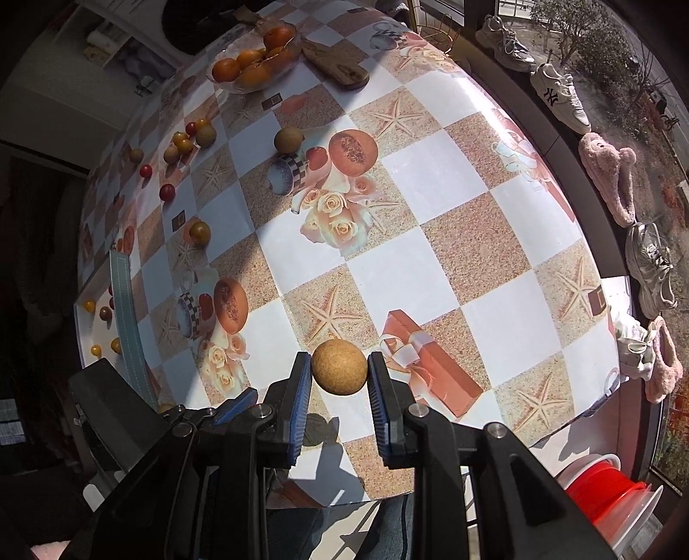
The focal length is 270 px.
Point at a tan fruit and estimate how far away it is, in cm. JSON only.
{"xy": [339, 366], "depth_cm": 10.5}
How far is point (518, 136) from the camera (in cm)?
15.4
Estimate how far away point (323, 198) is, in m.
0.21
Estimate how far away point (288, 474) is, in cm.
20.3
